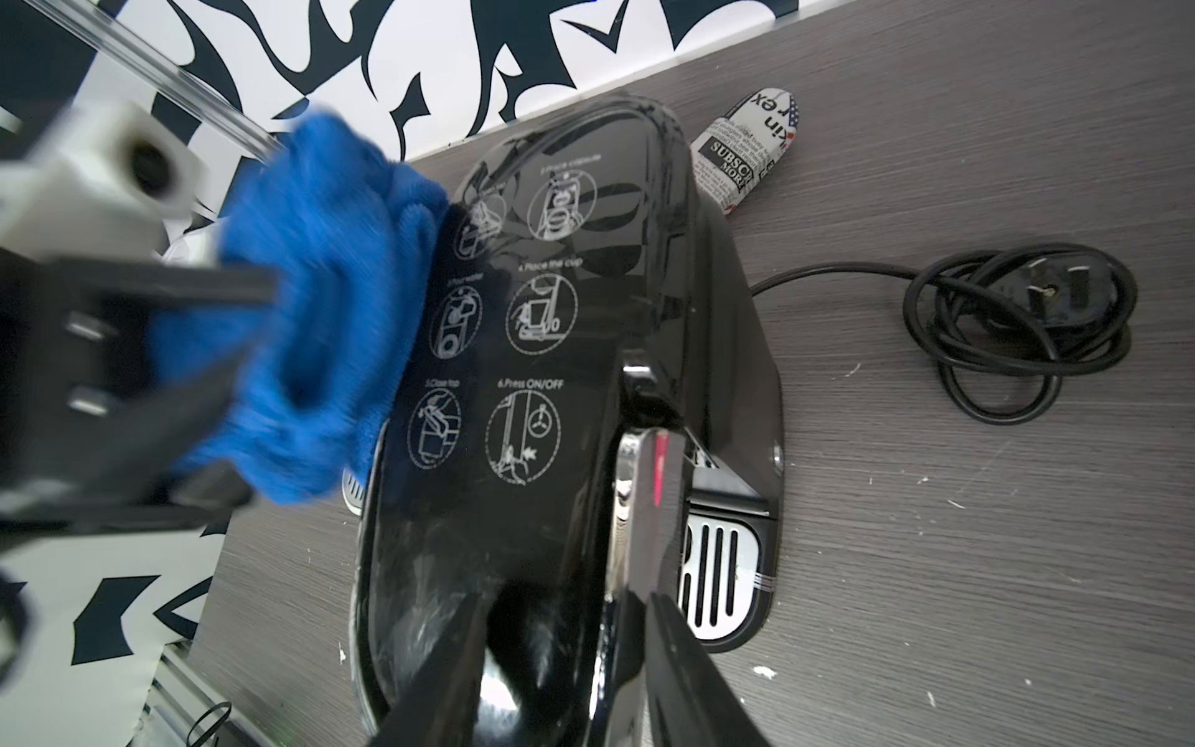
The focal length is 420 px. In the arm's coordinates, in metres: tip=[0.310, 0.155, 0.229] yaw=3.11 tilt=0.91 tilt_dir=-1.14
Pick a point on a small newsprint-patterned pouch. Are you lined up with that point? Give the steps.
Small newsprint-patterned pouch: pixel (750, 150)
Spot straight below the gripper: (580, 615)
Offset right in the picture ≈ 0.040 m
Offset up in the picture ≈ 0.266 m
Picture right, in the arm's axes = (cos(yaw), sin(yaw)) = (cos(3.11), sin(3.11)) = (-1.000, 0.032)
Picture up, in the arm's axes = (-sin(yaw), cos(yaw)) = (-0.032, -1.000)
Move = offset right × picture right + offset up × picture up = 0.040 × (-1.000, 0.032) + 0.266 × (-0.032, -1.000) = (-0.049, -0.265) m
Target = tip + move = (0.310, 0.155) + (-0.049, -0.265) = (0.261, -0.110) m
Distance to move = √((-0.049)² + (-0.265)²) = 0.269 m
Lined up (within 0.02 m)? 0.269 ≥ 0.02, so no
